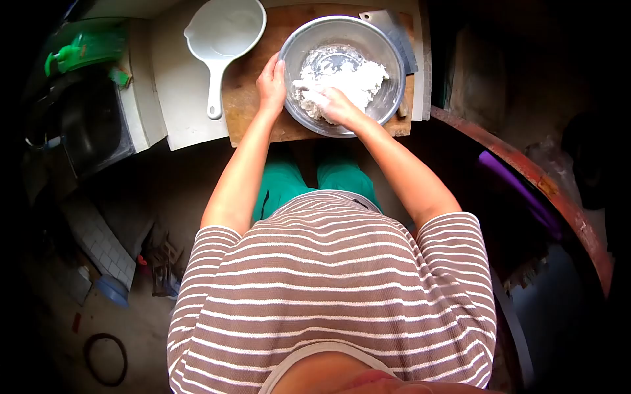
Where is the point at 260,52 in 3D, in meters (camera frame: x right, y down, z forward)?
(-0.122, -0.369, 0.373)

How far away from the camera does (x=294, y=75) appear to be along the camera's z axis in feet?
1.33

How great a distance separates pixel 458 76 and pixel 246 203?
0.83m

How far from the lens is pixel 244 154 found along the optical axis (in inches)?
13.24

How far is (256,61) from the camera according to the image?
1.266 feet

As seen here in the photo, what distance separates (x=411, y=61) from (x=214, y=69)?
479 millimetres

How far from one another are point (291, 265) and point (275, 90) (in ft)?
1.03

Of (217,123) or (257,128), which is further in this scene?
(217,123)

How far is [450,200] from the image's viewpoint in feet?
0.92

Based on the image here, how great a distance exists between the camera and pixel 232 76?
39.5cm

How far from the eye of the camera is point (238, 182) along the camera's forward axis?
1.077ft

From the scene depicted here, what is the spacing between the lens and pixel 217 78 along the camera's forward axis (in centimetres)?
32.3

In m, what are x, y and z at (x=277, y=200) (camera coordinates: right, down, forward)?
(-0.099, -0.014, 0.598)

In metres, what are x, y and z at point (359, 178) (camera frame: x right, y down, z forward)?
(0.151, -0.083, 0.614)

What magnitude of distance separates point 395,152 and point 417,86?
345mm

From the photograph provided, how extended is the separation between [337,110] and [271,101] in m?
0.13

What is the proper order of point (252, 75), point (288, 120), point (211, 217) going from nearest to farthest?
point (211, 217), point (252, 75), point (288, 120)

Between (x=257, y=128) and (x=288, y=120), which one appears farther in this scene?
(x=288, y=120)

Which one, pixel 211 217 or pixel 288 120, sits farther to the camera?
pixel 288 120

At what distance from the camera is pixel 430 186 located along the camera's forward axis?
0.29 metres

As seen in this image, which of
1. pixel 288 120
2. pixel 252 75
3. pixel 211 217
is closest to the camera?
pixel 211 217

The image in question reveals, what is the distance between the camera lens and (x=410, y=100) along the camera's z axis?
45.4 cm

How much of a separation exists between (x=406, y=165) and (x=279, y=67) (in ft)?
1.02
